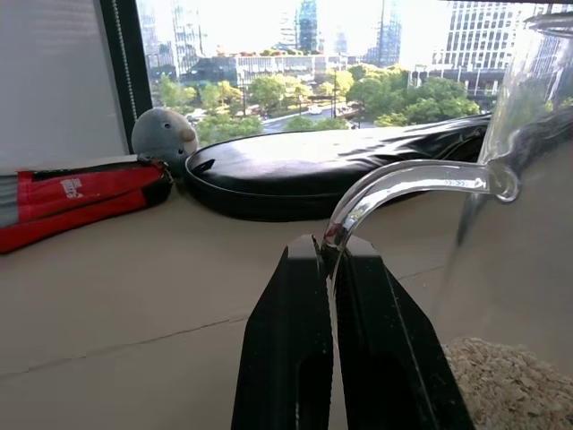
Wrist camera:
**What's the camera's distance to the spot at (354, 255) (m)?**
0.079 meters

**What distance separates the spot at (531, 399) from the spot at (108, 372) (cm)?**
13.4 centimeters

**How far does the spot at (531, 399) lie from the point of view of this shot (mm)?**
100 millimeters

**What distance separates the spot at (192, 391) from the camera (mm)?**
114 millimeters

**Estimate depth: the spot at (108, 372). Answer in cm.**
12.5 centimeters

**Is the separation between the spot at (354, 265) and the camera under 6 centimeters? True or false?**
false

